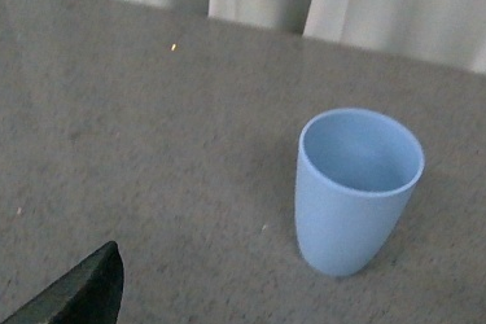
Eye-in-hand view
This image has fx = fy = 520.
> Measure the sideways offset of the blue cup at (359, 158) from the jaws. I need it in cm. A rough figure will do. Spell it out.
right five centimetres
> Depth reading at the blue cup at (359, 158) in cm? A rough figure will do. Spell it out.
thirty-eight centimetres
